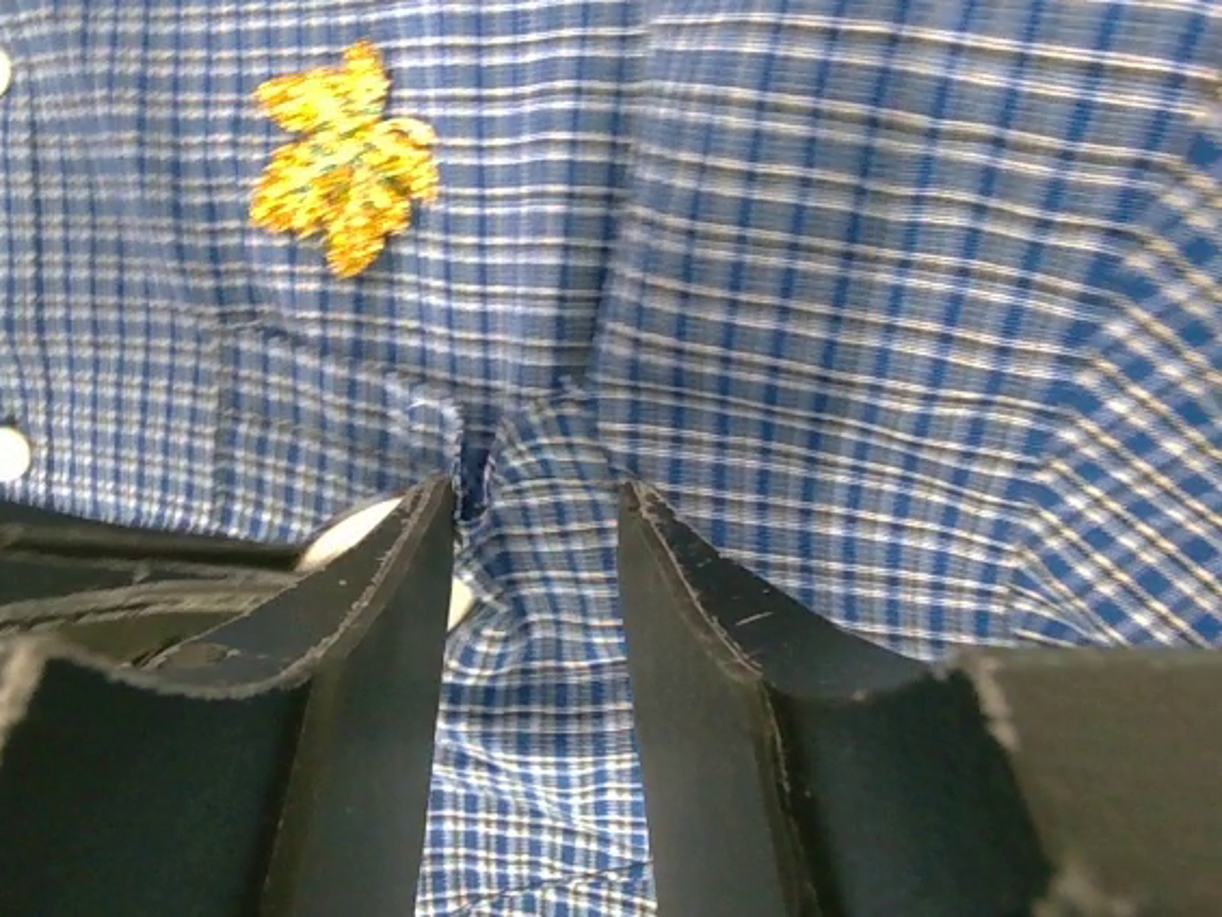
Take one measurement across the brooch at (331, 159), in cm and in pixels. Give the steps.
Real span ≈ 4.2 cm
Edges: (274, 78), (388, 241)
Span in pixels = √((388 - 274)² + (241 - 78)²) = 199 px
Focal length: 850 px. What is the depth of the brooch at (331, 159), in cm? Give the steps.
Distance = focal length · real span / span in pixels = 850 · 4.2 / 199 = 17.9 cm
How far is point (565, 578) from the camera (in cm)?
16.6
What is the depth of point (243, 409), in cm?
18.7
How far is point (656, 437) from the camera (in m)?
0.154
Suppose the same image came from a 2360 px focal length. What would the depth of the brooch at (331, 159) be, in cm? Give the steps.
Distance = focal length · real span / span in pixels = 2360 · 4.2 / 199 = 49.8 cm
